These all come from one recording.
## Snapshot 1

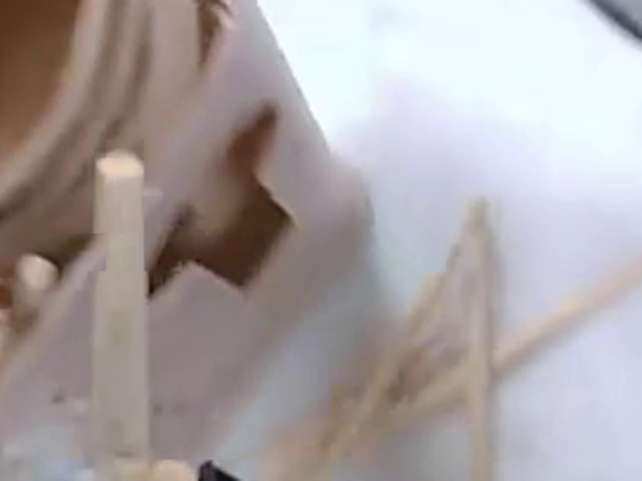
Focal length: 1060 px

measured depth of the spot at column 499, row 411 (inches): 12.5
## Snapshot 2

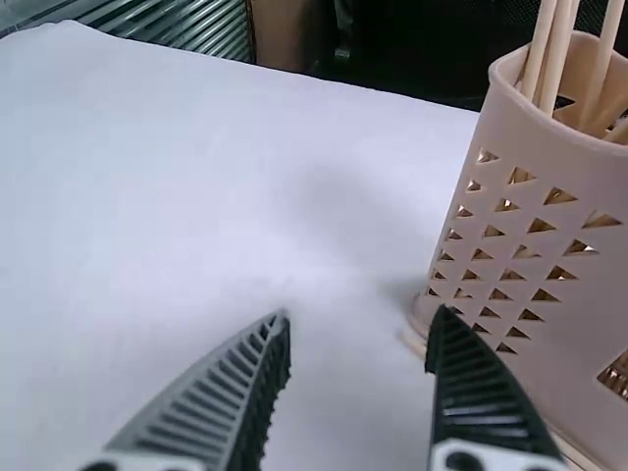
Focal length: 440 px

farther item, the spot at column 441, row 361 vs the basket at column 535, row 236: basket at column 535, row 236
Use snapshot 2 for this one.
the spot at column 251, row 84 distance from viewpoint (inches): 18.2
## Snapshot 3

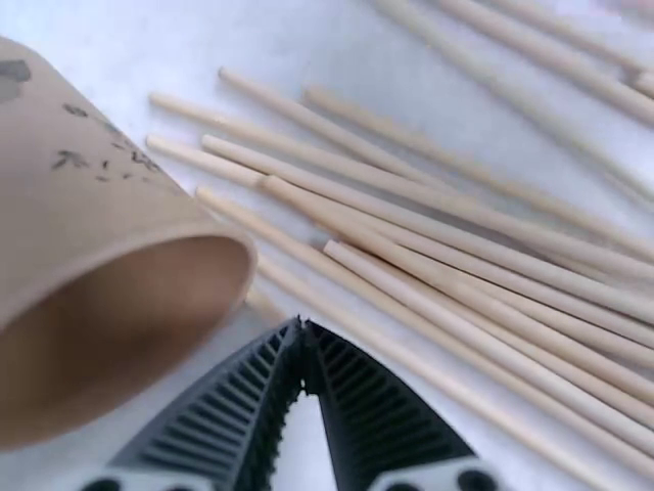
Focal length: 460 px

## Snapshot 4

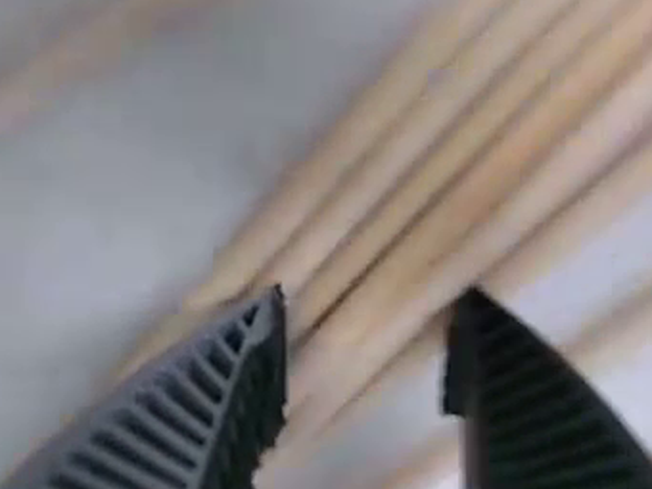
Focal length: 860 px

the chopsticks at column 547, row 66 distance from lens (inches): 4.5
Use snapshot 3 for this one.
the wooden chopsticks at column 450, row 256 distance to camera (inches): 5.5
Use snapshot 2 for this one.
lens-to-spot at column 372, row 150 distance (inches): 15.2
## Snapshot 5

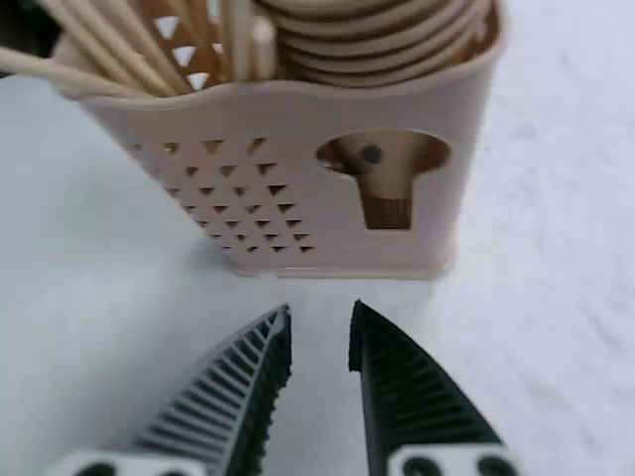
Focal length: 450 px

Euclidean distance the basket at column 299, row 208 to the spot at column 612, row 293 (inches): 6.7
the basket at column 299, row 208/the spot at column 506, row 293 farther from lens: spot at column 506, row 293
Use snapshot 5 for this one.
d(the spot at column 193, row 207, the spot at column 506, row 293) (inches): 6.7
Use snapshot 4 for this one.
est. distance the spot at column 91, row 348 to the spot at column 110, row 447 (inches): 1.6
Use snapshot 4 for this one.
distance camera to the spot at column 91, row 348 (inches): 5.4
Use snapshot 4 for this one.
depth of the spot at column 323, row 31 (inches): 4.4
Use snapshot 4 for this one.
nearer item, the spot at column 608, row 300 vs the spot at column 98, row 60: spot at column 98, row 60
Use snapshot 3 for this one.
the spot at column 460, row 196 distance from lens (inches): 5.6
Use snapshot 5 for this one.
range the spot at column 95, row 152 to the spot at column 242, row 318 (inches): 7.9
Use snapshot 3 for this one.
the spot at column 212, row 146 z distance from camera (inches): 6.0
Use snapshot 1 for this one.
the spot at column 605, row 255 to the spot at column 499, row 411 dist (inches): 2.1
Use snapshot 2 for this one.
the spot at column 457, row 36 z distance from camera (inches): 24.9
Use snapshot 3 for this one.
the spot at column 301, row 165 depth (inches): 5.9
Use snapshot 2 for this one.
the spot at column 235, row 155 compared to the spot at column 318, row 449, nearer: spot at column 318, row 449
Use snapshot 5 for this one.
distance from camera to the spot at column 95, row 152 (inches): 14.4
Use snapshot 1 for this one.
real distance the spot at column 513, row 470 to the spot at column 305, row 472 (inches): 2.4
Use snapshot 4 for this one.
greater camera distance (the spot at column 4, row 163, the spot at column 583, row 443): spot at column 4, row 163
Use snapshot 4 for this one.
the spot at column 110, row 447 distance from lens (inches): 3.9
